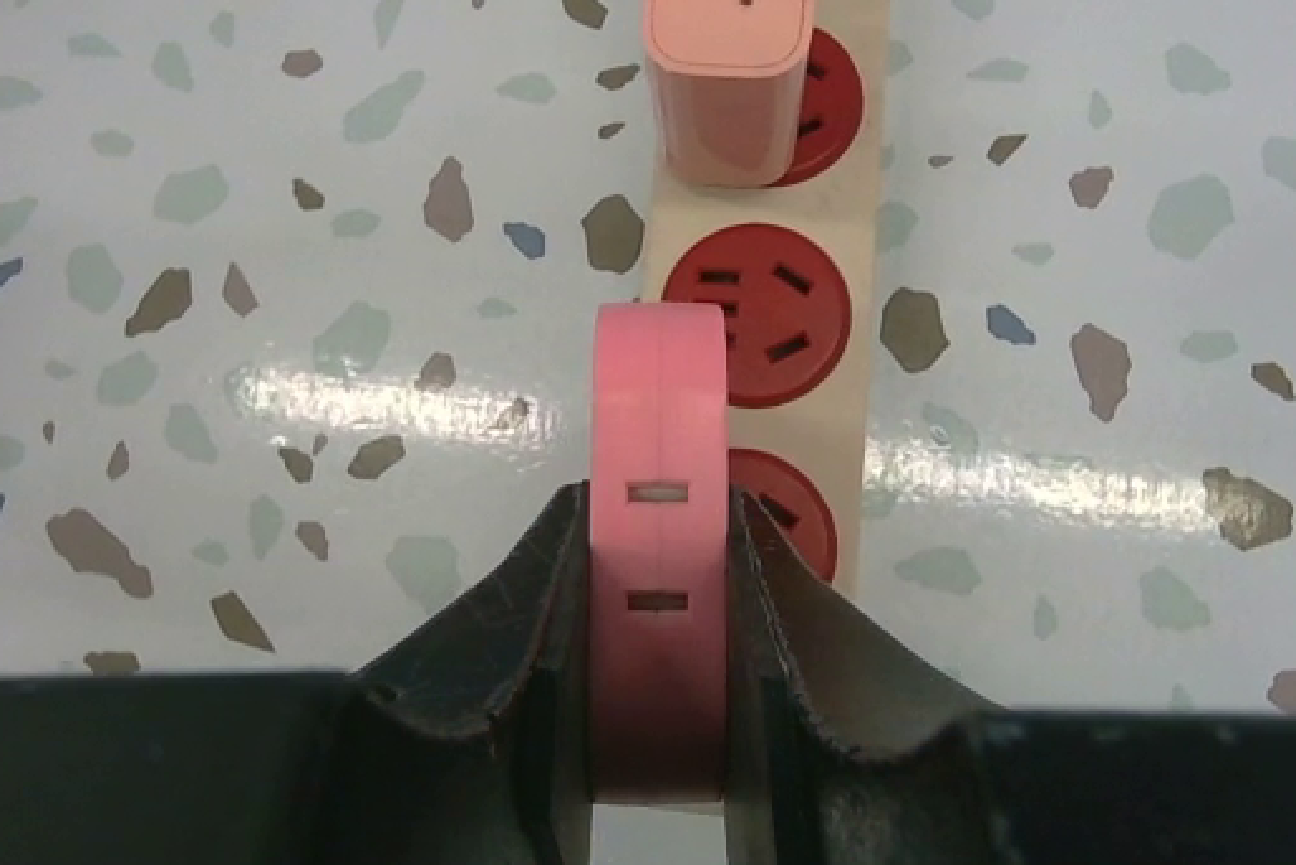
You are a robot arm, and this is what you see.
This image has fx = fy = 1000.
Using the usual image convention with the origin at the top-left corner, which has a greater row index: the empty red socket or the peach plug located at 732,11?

The empty red socket

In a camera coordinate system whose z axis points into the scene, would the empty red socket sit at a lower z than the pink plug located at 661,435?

No

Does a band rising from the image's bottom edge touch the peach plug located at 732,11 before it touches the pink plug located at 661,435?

No

